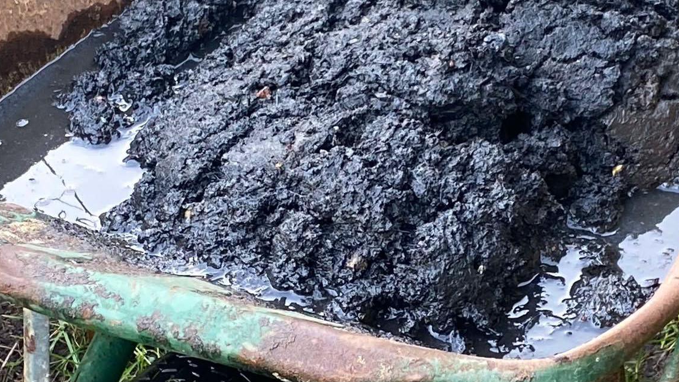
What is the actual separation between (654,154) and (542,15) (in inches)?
11.6

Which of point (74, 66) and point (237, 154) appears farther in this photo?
point (74, 66)

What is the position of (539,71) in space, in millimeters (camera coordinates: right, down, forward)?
(327, -196, 1617)

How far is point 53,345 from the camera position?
230 cm

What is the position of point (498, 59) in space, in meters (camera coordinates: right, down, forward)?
(0.25, -0.21, 1.56)

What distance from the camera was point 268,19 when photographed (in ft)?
5.96

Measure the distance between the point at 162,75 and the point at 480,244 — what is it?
2.45 feet

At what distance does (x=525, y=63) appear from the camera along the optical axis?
1624 mm

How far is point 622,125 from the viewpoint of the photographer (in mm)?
1583

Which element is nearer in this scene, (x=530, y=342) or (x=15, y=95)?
(x=530, y=342)

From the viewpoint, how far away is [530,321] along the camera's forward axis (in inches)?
55.0

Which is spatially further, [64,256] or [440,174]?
[440,174]

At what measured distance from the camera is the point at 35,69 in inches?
73.8

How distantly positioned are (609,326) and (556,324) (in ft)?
0.26

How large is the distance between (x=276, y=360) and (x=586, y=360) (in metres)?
0.31

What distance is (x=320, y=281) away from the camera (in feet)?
4.62

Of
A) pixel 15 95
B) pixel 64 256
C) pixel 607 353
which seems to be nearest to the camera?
pixel 607 353

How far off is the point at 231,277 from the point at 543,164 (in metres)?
0.51

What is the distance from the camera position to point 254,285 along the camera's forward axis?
141 centimetres

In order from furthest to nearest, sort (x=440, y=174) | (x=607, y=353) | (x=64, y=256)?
1. (x=440, y=174)
2. (x=64, y=256)
3. (x=607, y=353)

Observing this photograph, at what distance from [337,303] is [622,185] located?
20.4 inches

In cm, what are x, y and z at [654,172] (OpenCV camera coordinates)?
(51, -3, 159)

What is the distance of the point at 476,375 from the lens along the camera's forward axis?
971mm
